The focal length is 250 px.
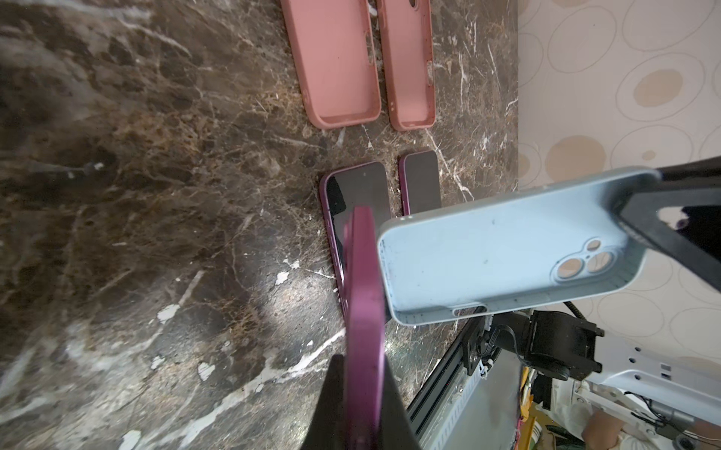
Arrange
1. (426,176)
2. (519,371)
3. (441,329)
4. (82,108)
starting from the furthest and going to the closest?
(519,371) > (441,329) > (426,176) > (82,108)

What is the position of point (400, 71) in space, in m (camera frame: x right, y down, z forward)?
(0.043, -0.140, 0.247)

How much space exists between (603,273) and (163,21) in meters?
0.276

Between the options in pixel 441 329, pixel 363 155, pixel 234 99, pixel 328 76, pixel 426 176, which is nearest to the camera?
pixel 234 99

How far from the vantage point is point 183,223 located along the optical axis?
13.1 cm

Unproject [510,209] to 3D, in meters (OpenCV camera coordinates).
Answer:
(0.082, -0.008, 0.135)

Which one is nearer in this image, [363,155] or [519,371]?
[363,155]

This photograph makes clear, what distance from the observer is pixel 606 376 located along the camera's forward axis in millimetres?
339

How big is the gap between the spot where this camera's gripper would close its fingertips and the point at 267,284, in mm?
94

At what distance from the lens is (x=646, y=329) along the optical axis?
0.563 m

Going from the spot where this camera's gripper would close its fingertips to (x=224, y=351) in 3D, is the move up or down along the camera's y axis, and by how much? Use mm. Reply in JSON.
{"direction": "down", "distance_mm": 19}

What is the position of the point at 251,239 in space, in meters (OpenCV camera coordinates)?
(-0.066, 0.008, 0.157)

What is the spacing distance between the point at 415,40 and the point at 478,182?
0.776 ft

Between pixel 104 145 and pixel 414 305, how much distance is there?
7.08 inches

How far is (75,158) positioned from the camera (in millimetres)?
103

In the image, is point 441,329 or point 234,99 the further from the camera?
point 441,329

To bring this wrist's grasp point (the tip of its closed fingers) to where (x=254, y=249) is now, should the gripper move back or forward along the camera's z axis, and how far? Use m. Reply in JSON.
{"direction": "forward", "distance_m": 0.064}

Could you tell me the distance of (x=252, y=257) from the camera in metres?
0.158

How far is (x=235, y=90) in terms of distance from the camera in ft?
0.474

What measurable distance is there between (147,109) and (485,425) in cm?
69.6

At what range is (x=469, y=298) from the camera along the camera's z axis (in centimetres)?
16.7

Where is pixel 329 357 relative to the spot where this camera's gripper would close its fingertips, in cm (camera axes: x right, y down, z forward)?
(-2.2, 5.1, 11.4)

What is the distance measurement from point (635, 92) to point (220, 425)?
77.5cm

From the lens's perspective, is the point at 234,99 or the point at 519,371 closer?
the point at 234,99

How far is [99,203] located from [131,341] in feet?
0.203

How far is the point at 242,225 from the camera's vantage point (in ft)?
0.500

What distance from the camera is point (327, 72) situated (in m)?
0.186
